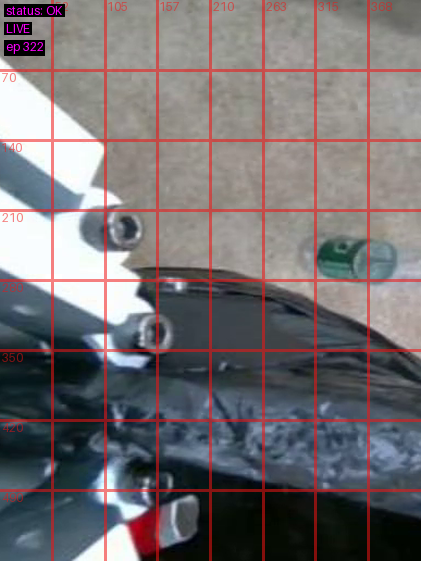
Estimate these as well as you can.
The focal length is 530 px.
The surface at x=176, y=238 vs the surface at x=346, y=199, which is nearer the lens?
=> The surface at x=176, y=238
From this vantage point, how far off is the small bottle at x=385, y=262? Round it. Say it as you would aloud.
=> Sixty-four centimetres
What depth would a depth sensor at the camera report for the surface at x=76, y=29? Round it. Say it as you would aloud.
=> Fifty-five centimetres
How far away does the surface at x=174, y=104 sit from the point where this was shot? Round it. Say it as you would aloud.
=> Sixty-one centimetres
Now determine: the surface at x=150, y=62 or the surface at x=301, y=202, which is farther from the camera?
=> The surface at x=301, y=202
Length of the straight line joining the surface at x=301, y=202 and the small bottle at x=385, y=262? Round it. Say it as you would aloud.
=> Twelve centimetres
